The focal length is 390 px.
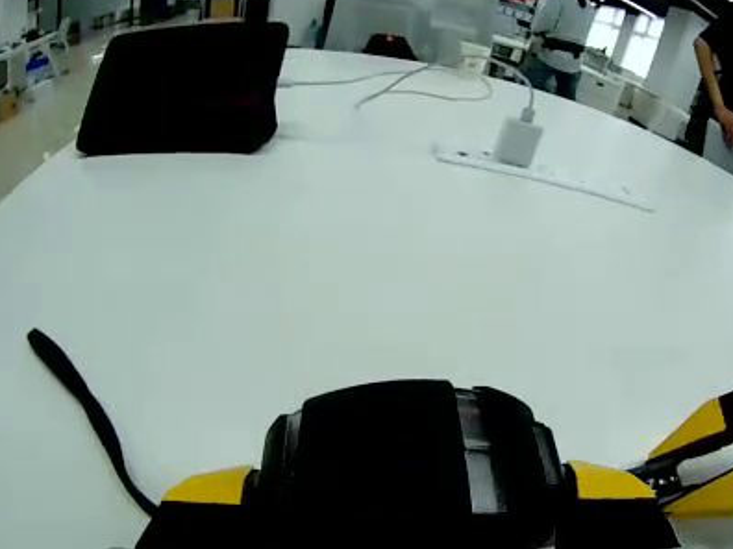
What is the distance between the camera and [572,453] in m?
0.162

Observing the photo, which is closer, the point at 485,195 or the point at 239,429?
the point at 239,429

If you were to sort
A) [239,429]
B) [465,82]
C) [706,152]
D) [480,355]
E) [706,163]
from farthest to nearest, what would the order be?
[706,152]
[706,163]
[465,82]
[480,355]
[239,429]

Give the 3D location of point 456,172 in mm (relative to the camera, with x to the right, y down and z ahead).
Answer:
(89, -104, 379)

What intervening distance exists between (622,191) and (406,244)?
1.185ft

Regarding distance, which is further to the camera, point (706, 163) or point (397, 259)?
point (706, 163)

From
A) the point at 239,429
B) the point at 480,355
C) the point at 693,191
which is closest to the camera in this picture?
the point at 239,429

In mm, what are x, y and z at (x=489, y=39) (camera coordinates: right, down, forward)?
(311, -646, 888)

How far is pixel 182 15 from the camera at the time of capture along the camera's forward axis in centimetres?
407.8

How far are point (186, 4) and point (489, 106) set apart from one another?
553.9 centimetres

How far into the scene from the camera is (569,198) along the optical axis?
380 millimetres

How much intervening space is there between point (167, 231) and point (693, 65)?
22.874 ft

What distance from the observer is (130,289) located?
0.216m

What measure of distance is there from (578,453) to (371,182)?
10.57 inches

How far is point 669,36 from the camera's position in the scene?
396.5 cm

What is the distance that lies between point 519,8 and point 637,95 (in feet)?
7.154

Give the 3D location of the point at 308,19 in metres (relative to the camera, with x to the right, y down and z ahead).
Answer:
(-0.832, -3.195, 4.133)

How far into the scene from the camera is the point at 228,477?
92 millimetres

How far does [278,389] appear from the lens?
7.11 inches

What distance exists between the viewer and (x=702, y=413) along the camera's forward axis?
135 millimetres

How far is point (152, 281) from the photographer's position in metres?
0.223

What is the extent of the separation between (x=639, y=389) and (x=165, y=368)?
0.904 ft

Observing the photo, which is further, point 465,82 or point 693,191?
point 465,82
